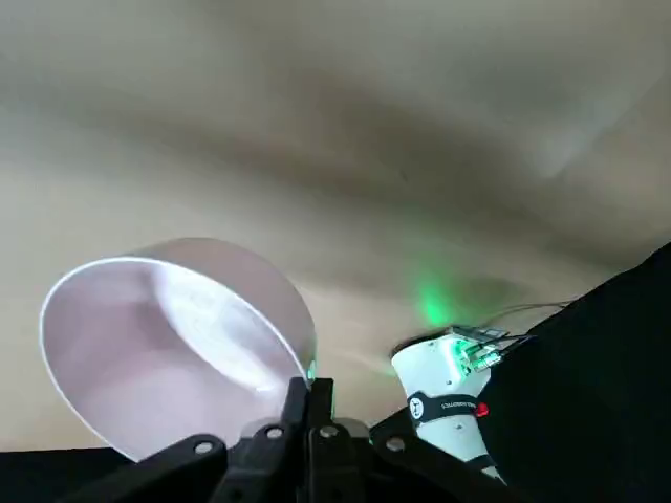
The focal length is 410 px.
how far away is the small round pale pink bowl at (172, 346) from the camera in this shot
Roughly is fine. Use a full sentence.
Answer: In camera coordinates, the small round pale pink bowl at (172, 346) has a depth of 8 in.
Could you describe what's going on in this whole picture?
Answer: A black gripper in the foreground is at the rim of a pale pink, rounded container that is tipped so its inside shows. To the right is a white robot arm with a dark band, some wires and a glowing green light, next to a large black area. Behind it all is a plain beige surface with soft shadows and a green glow.
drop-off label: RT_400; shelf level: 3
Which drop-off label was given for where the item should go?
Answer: The drop-off label given is RT_400.
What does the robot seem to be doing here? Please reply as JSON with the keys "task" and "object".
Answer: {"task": "holding or handling a container with a gripper", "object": "pale pink rounded container"}
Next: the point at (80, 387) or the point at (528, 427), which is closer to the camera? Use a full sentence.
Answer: Measured from the camera, the closer of the point at (80, 387) and the point at (528, 427) is the point at (80, 387).
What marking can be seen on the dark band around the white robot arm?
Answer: The dark band has a round white logo and some small light-coloured lettering.
